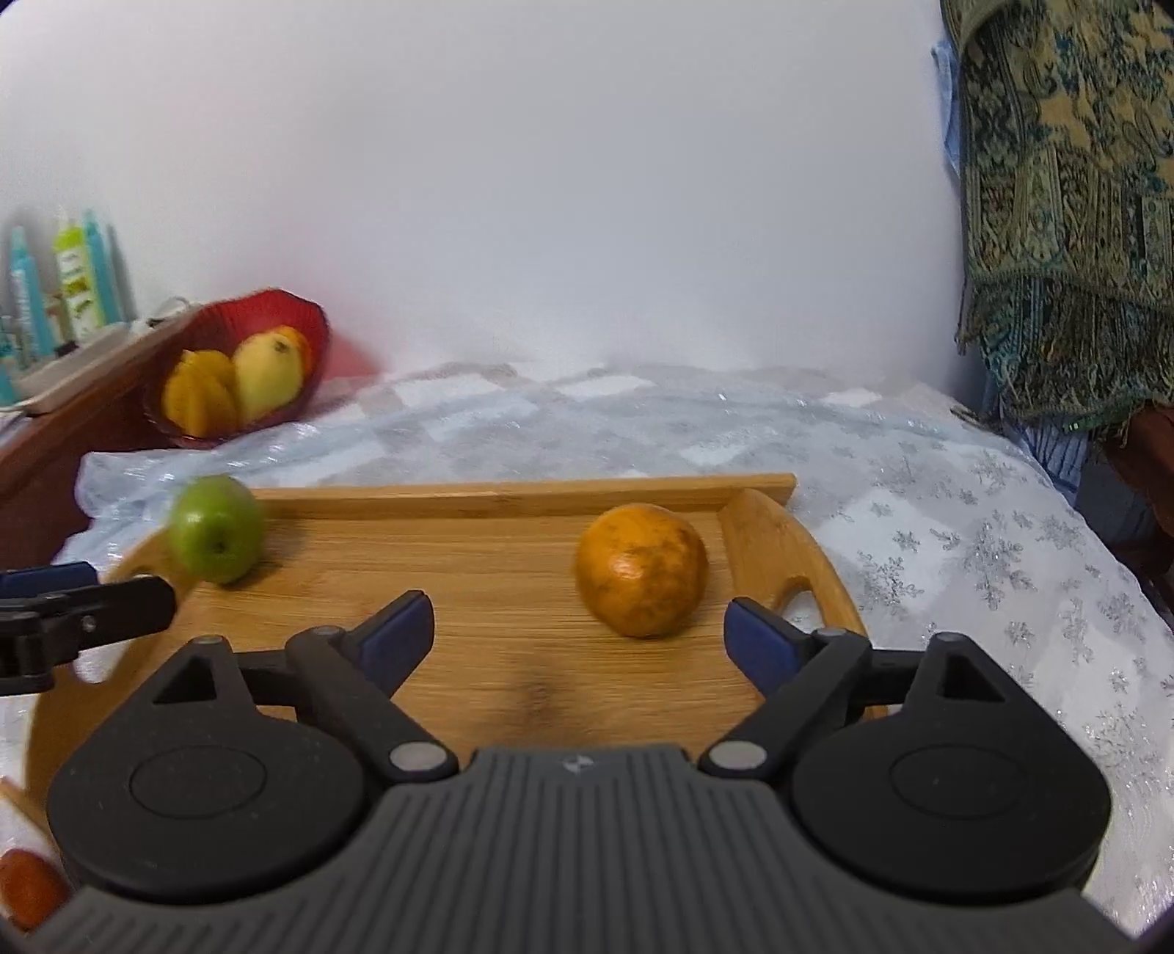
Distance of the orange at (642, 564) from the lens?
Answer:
Around 19.7 centimeters
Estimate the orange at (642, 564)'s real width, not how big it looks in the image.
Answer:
Around 5.2 centimeters
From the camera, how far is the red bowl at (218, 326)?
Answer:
Around 52.9 centimeters
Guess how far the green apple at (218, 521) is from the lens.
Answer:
Around 23.8 centimeters
